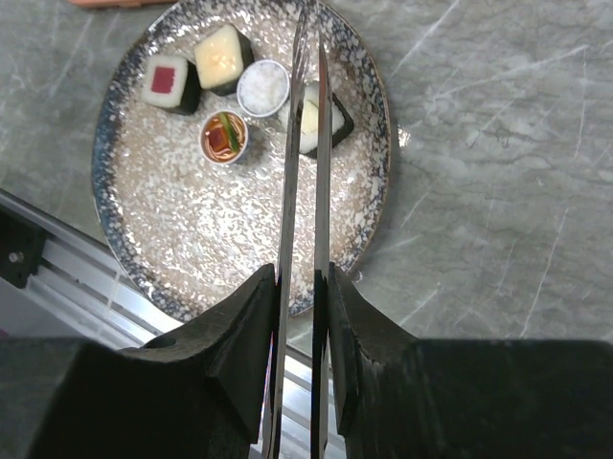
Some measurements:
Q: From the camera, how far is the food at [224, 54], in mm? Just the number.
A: 282
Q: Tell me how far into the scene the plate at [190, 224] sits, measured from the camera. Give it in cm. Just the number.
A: 32.3
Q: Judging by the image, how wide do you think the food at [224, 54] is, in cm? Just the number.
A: 4.9
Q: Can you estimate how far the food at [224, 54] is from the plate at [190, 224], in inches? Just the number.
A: 5.5
